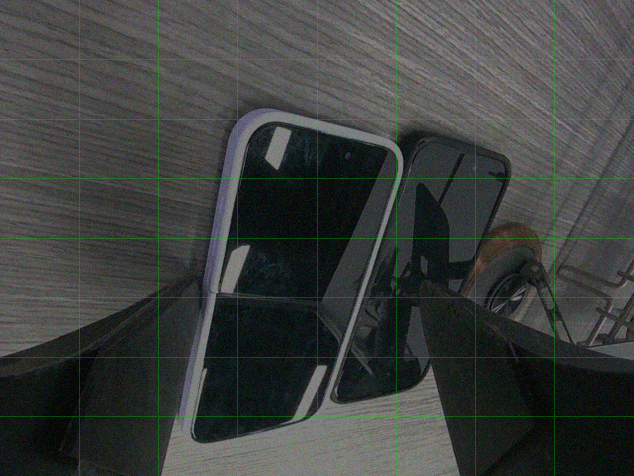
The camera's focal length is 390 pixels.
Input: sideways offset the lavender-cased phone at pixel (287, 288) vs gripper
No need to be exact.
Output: left by 9 mm
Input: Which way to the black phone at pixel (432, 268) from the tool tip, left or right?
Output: right
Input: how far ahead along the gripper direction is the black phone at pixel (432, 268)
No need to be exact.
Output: 39 mm
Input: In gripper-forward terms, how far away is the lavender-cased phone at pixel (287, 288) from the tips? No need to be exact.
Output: 7 mm
